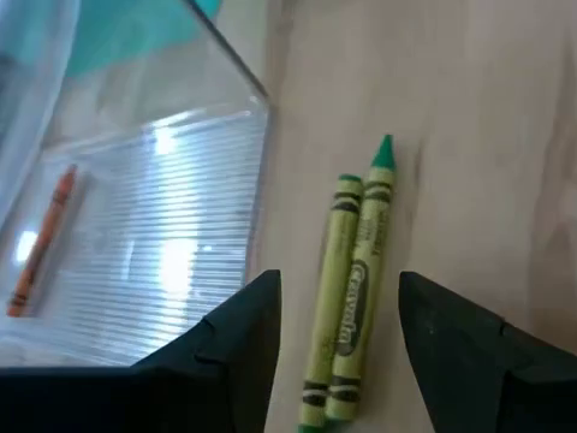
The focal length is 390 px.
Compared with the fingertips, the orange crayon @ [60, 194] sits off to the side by 16cm left.
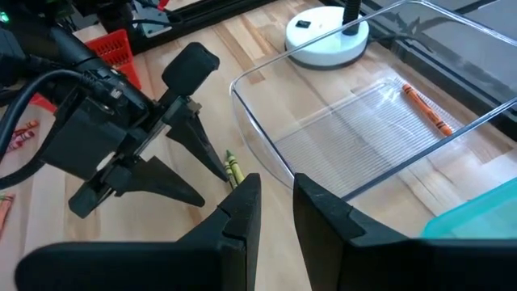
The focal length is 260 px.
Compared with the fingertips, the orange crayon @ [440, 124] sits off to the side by 20cm right.
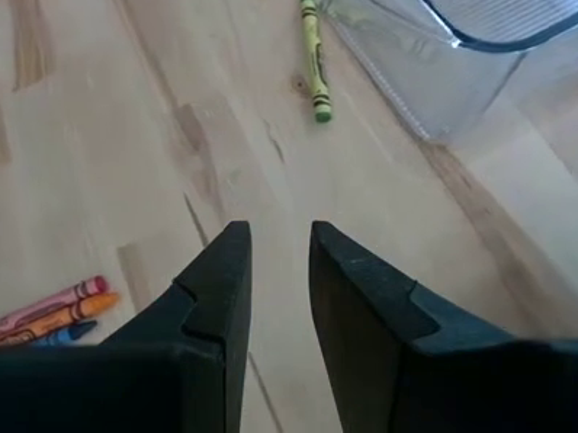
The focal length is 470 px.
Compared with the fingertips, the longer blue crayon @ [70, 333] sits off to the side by 9cm left.
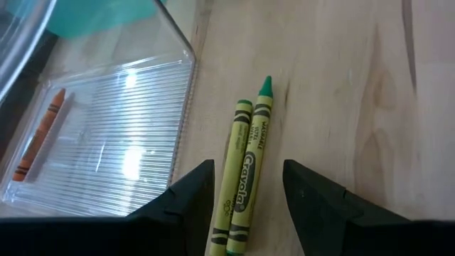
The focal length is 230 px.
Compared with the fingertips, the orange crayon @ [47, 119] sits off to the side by 19cm left.
